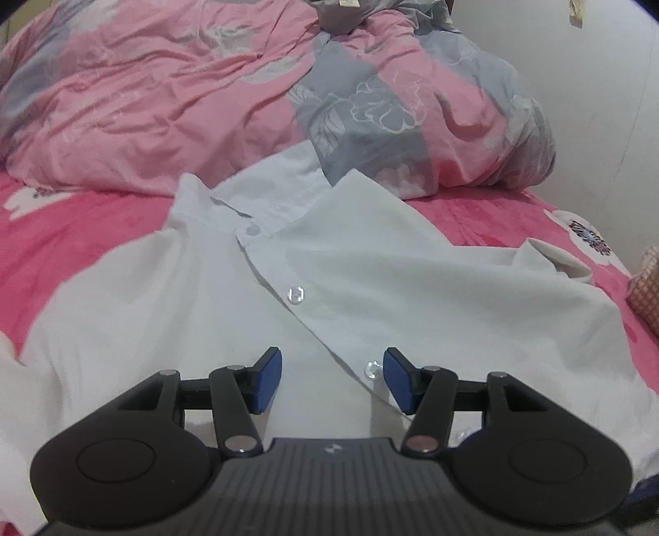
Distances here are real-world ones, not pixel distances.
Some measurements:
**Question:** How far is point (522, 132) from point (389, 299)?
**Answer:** 16.7 inches

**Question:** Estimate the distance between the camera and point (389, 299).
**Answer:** 8.1 inches

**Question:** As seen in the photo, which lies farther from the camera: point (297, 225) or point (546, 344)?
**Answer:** point (297, 225)

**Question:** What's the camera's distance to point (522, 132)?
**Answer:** 15.5 inches

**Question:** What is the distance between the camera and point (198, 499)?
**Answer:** 1.6 inches

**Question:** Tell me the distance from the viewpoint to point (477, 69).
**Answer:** 15.8 inches

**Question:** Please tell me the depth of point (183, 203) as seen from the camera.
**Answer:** 9.4 inches

